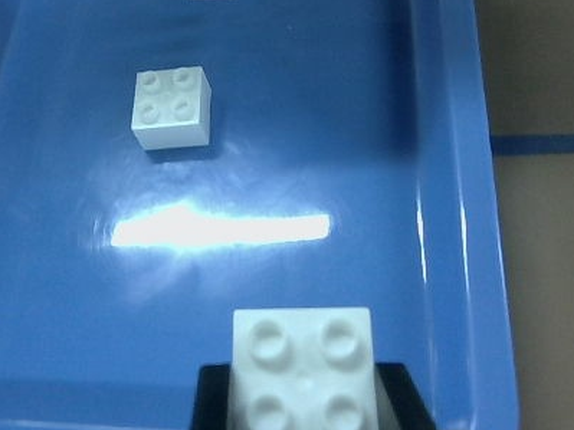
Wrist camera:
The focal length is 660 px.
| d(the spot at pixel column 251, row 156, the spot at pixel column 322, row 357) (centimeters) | 16.6 |
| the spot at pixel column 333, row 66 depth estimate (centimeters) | 31.8 |
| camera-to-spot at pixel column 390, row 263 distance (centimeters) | 27.3 |
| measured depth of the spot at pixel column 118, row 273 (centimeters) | 28.8 |
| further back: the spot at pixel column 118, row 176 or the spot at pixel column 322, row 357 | spot at pixel column 118, row 176 |
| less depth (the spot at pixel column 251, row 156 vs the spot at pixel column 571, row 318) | spot at pixel column 571, row 318 |
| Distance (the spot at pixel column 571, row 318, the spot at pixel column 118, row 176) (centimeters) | 20.0 |
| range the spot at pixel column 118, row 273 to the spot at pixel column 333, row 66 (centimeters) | 13.9 |
